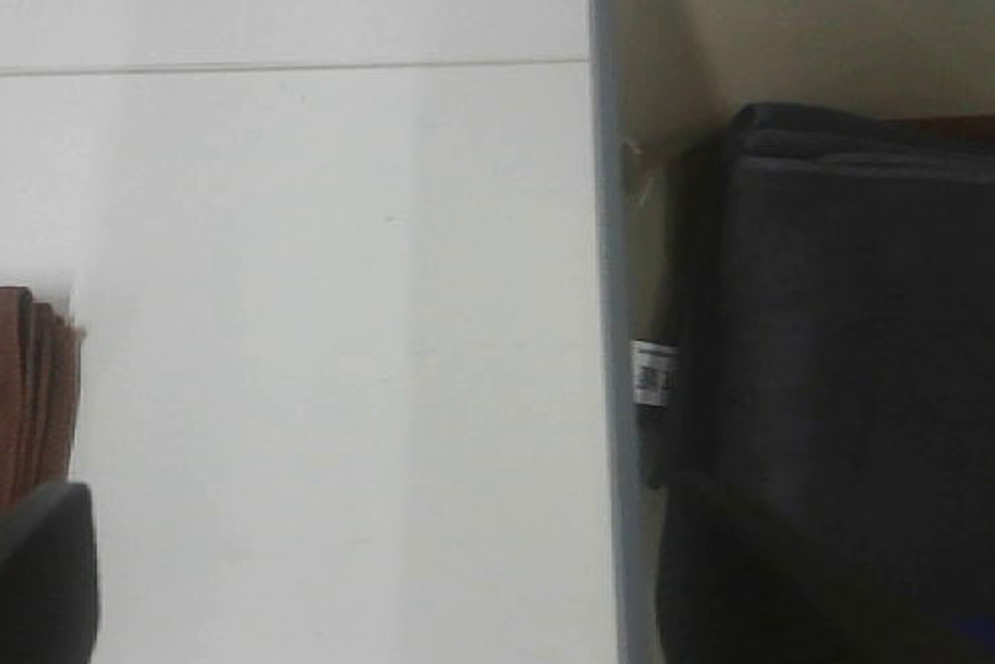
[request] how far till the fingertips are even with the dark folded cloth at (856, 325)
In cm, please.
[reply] 25.4
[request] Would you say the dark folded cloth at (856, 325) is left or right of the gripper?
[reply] right
